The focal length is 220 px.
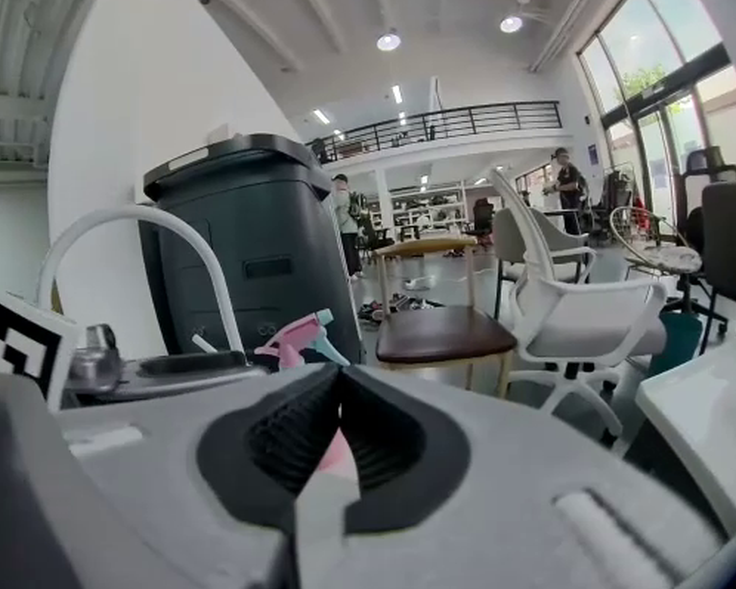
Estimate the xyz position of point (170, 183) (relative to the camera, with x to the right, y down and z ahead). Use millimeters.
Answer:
(-540, -291, 422)

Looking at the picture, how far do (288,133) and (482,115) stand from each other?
4.747 meters

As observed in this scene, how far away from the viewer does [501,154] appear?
14.449 ft

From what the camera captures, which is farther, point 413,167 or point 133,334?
point 413,167

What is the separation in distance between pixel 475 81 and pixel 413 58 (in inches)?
64.39

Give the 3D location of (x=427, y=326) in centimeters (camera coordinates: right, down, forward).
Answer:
(20.3, 11.2, 76.7)

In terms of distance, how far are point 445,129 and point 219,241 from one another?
6.189 metres

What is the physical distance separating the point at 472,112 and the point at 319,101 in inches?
156.09

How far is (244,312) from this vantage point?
53.5 centimetres

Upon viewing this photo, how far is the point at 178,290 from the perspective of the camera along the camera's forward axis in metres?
0.530

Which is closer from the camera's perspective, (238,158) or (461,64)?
(238,158)

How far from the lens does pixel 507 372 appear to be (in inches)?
24.34

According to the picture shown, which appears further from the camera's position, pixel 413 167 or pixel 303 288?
pixel 413 167

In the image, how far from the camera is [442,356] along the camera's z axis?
0.592 metres

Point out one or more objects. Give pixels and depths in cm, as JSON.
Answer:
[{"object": "bottle", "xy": [290, 334], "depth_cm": 23.3}]

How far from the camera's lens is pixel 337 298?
2.141ft

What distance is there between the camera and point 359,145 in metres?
5.184

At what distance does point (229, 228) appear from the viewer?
47.6cm
